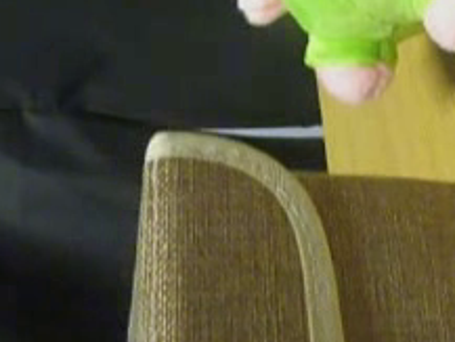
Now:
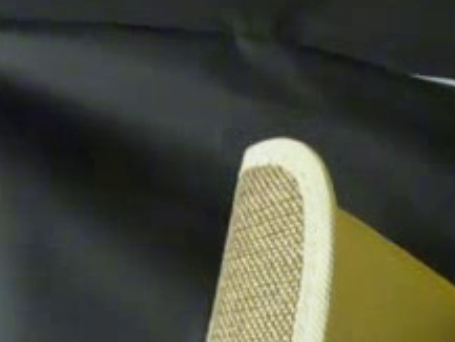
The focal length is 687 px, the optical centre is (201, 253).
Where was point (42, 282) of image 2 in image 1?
out of view
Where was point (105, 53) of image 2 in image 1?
out of view
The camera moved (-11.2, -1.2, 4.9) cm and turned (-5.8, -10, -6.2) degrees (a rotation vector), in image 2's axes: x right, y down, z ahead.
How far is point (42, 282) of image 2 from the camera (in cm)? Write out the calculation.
Same point in image 1: out of view, so can't triangulate
Depth ≈ 87.9 cm
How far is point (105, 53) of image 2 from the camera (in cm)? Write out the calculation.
Same point in image 1: out of view, so can't triangulate
Depth ≈ 94.4 cm
